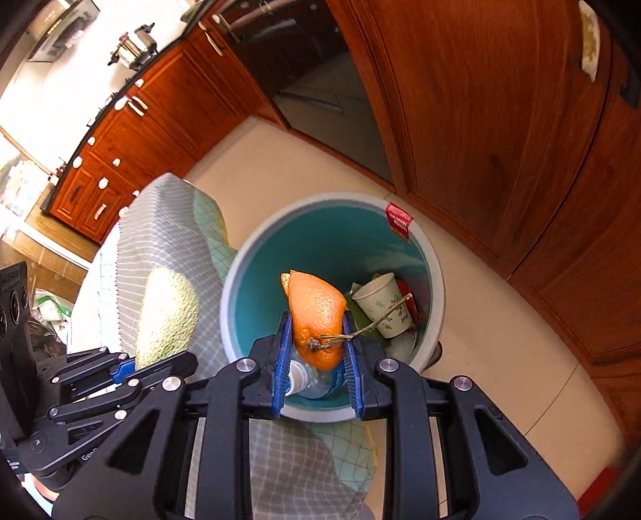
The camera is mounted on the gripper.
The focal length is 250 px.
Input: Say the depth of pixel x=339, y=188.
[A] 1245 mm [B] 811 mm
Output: [B] 811 mm
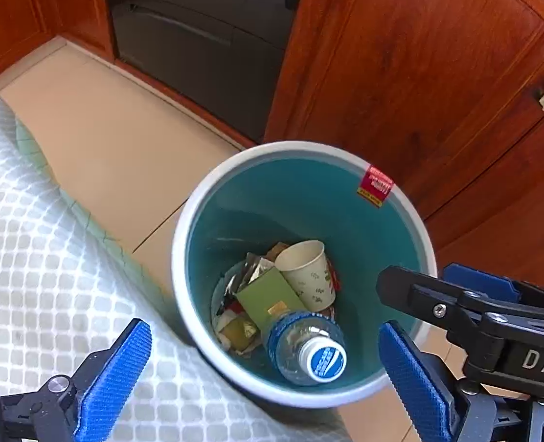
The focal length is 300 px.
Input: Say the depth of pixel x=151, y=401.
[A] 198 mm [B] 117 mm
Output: [B] 117 mm
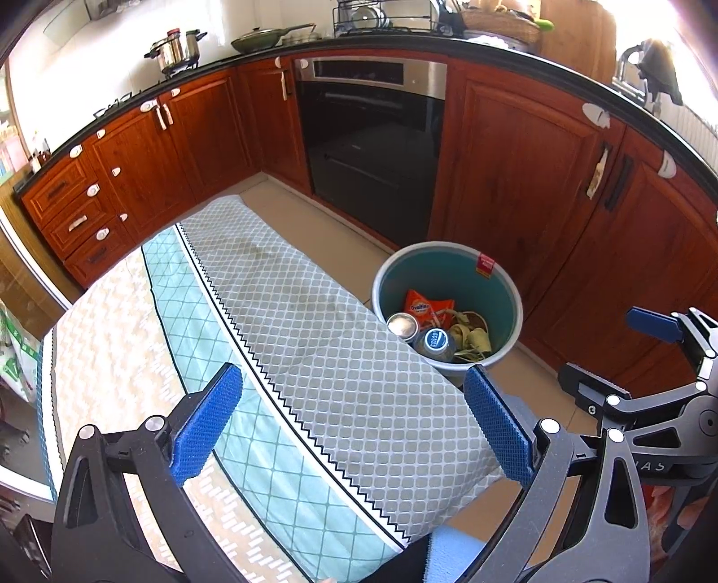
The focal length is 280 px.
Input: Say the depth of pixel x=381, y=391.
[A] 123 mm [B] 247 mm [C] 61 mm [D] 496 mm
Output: [B] 247 mm
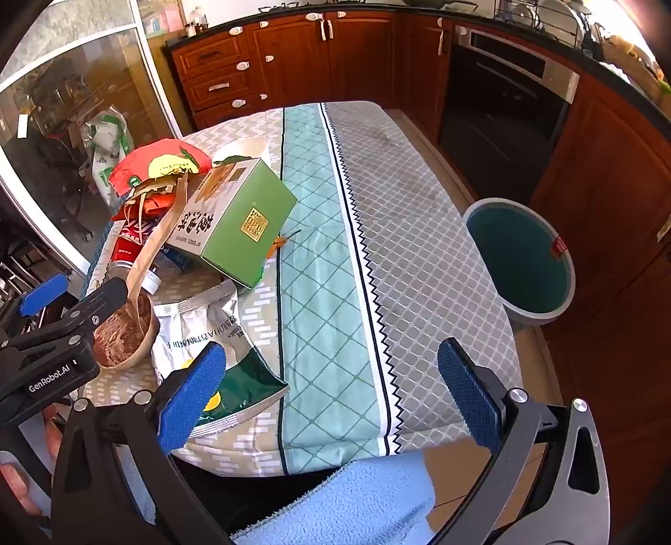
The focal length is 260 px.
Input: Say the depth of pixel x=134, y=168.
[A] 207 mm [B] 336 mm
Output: [A] 207 mm
